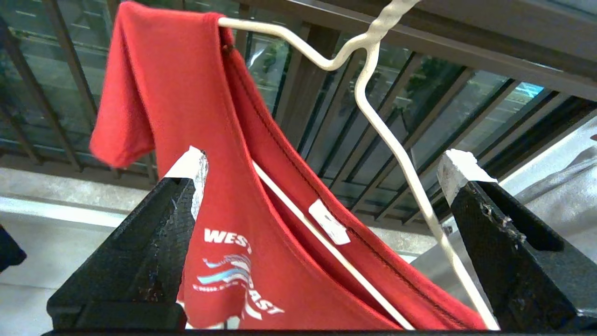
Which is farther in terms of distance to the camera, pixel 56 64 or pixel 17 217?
pixel 17 217

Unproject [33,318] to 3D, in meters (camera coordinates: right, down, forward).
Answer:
(-0.981, 0.540, 1.099)

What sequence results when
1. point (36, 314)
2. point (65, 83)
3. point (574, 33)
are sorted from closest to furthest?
point (574, 33) < point (65, 83) < point (36, 314)

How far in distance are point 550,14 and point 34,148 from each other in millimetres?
1451

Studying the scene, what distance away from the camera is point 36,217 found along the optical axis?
1.236 metres

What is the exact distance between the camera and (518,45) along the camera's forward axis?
0.597 metres

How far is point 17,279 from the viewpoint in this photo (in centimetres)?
115.0

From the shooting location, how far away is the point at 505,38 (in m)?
0.587

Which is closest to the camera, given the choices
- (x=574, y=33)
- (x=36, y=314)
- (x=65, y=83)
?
(x=574, y=33)

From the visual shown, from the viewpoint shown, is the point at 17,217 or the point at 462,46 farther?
the point at 17,217

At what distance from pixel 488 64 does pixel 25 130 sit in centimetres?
130.8

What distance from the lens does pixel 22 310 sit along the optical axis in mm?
1107

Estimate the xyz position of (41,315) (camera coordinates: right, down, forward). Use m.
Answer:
(-0.954, 0.533, 1.101)

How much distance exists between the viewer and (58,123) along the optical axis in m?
0.906

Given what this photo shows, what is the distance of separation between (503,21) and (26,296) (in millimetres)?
1704

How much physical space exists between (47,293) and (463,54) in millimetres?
1574

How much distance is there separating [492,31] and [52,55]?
0.980 m

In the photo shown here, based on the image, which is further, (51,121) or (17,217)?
(17,217)

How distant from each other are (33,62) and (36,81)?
6.5 cm

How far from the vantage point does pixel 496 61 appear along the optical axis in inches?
23.83

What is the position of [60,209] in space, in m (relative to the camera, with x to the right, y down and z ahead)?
(-0.881, 0.141, 1.096)

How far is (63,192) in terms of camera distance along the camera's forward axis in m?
1.090

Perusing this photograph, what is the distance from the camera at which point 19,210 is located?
1194mm
